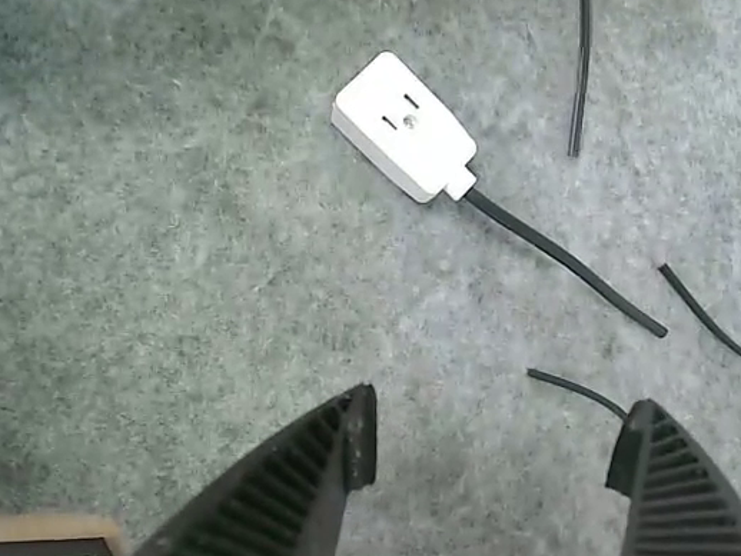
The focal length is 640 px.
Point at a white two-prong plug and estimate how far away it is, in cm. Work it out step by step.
Location: (386, 112)
Opposite edges: (353, 78), (467, 192)
Size in pixels = √((467 − 353)² + (192 − 78)²) = 161 px
Real size ≈ 5.8 cm
Distance = focal length × real size / size in pixels = 640 × 5.8 / 161 = 23.1 cm
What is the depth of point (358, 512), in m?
0.239
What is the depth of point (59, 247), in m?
0.204
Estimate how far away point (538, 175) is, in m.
0.281
